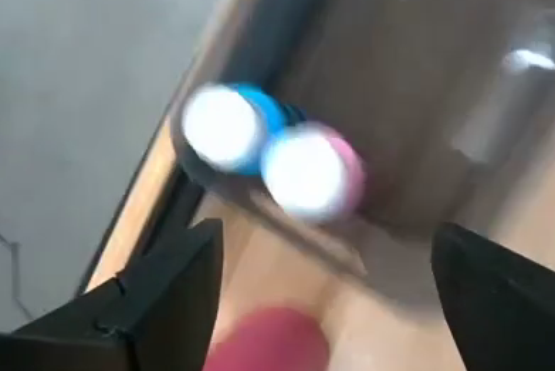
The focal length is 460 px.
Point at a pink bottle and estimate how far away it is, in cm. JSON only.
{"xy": [311, 169], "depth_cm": 15.1}
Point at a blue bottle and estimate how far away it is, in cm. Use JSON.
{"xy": [234, 128], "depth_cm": 15.8}
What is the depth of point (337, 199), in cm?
15.5
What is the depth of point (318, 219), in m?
0.16
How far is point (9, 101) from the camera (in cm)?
135.1
